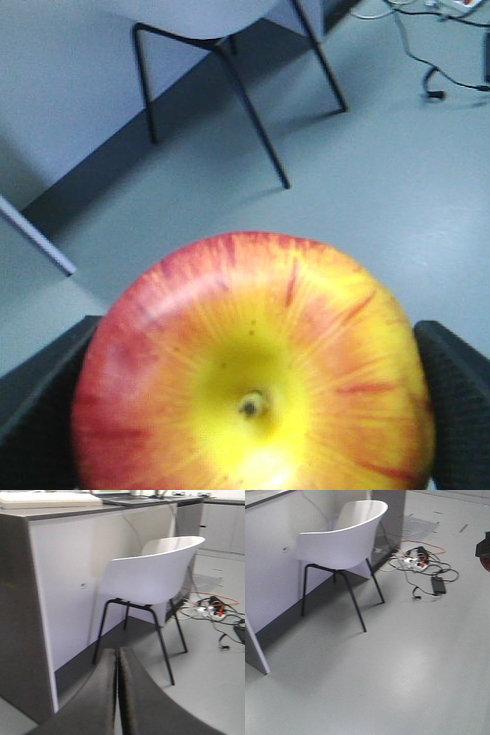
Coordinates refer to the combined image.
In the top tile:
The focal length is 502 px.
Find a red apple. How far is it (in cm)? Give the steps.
Position in the image: (253, 368)
Edges: (85, 361), (420, 361)
Size in pixels = 420 - 85 = 335 px
Physical size ≈ 6.6 cm
Distance = focal length * physical size / size in pixels = 502 * 6.6 / 335 = 9.9 cm
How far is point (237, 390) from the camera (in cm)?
9.8
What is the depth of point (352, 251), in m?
1.366
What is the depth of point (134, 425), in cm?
9.1
